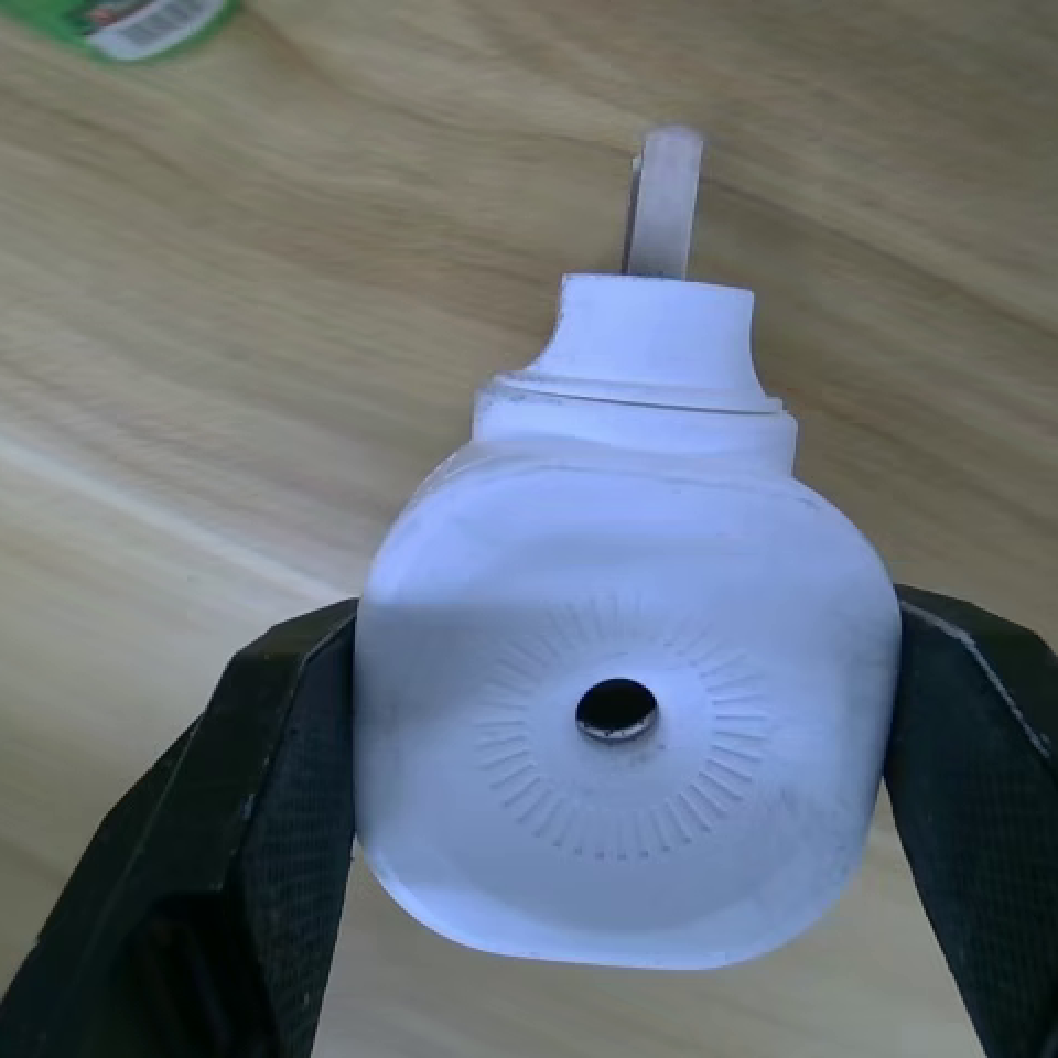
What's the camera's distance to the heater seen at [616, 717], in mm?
90 mm.
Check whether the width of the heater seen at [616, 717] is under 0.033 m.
Nope.
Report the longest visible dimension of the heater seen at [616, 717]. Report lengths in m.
0.097 m.
